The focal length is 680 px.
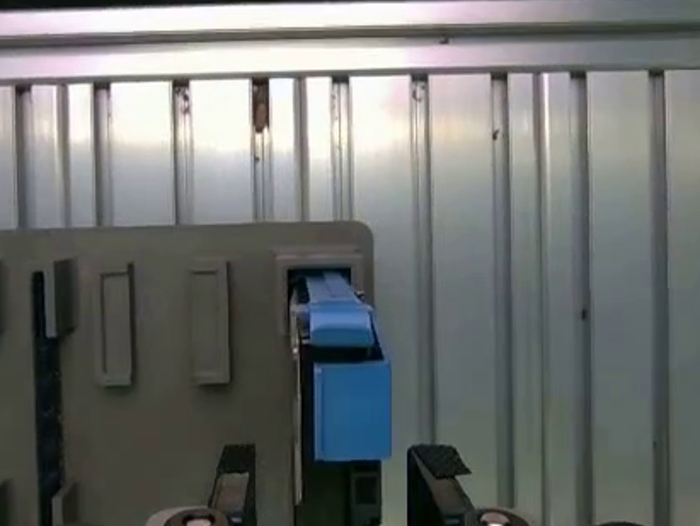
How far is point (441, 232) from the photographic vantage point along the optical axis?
1.137 feet

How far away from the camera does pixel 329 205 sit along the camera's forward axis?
34.0 centimetres

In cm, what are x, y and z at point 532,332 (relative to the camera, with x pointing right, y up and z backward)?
(9.2, -3.5, -35.5)

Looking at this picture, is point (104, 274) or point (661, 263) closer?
point (104, 274)

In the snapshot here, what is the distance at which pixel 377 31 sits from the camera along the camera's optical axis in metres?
0.337

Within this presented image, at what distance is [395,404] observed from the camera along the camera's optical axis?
352 mm

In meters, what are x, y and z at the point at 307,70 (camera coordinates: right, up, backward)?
(-0.021, 0.097, -0.333)

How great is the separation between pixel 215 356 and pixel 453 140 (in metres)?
0.159

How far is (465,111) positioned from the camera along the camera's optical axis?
34.2 centimetres

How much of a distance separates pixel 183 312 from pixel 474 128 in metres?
0.172

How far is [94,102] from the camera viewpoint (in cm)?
32.8

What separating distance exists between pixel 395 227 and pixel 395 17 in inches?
4.13

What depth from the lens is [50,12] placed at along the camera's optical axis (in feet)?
1.048

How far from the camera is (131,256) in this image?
32.4 centimetres

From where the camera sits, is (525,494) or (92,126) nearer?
(92,126)

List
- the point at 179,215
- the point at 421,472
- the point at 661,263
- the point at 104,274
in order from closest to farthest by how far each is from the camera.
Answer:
1. the point at 421,472
2. the point at 104,274
3. the point at 179,215
4. the point at 661,263

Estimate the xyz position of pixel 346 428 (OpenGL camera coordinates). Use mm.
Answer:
(-1, -44, -184)

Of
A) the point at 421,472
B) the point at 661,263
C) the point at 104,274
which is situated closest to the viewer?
the point at 421,472

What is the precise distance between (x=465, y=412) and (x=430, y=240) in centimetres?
8.9

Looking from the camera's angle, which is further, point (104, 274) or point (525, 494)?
point (525, 494)

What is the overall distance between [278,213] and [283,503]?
5.66 inches

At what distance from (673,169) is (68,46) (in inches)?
12.34

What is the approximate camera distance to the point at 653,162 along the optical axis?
35.3 cm
